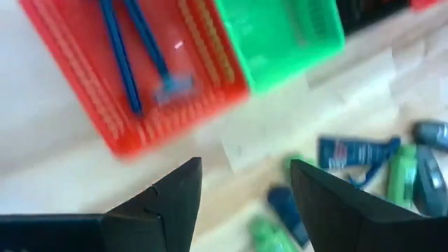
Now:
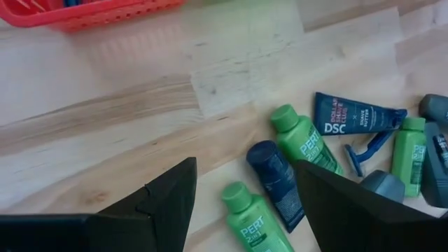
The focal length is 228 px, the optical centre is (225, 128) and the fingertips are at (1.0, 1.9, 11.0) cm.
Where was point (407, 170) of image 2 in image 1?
[400, 190]
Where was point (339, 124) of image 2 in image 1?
[340, 160]
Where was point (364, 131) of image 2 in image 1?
[362, 163]
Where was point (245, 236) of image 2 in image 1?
out of view
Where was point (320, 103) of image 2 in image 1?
[324, 145]
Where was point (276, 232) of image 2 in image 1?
out of view
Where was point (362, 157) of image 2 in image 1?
[362, 184]
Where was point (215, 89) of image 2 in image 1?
[240, 148]
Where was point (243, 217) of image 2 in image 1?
[267, 243]
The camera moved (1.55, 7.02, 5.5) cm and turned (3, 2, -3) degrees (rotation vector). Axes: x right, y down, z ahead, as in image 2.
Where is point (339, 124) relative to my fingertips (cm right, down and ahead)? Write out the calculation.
Same point in image 1: (340, 160)
Lens distortion: small
Corrected for the turn = (340, 160) rotated by (-3, -2, 3) degrees = (329, 177)
Shift in y = 177 − 124 = 53 px
Pixels from centre = 177 − 128 = 49 px
Depth = (focal length × move down − pixels from centre × move ahead) ÷ shift = (228 × 7.02 − 49 × 5.5) ÷ 53 = (1600.56 − 269.5) ÷ 53 = 1331.06 ÷ 53 = 25.1 cm
Right of the camera = (x − centre x) × depth ÷ focal length = (339 − 225) × 25.1 ÷ 228 = 12.6 cm
Down from the camera = (y − centre y) × depth ÷ focal length = (124 − 128) × 25.1 ÷ 228 = -0.4 cm
Offset = (right, down, depth) − fingertips = (12.6, -0.4, 25.1) − (1.0, 1.9, 11.0) = (11.6, -2.3, 14.1) cm
If I closed now, would that point be between the fingertips? no
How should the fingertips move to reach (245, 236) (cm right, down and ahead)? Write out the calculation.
Same point in image 1: out of view, so can't triangulate
Depth by eye ≈ 19.7 cm
Right of the camera = (x − centre x) × depth ÷ focal length = (245 − 225) × 19.7 ÷ 228 = 1.7 cm
Down from the camera = (y − centre y) × depth ÷ focal length = (236 − 128) × 19.7 ÷ 228 = 9.3 cm
Offset = (right, down, depth) − fingertips = (1.7, 9.3, 19.7) − (1.0, 1.9, 11.0) = (0.7, 7.4, 8.7) cm
If I closed now, would that point be between the fingertips? no
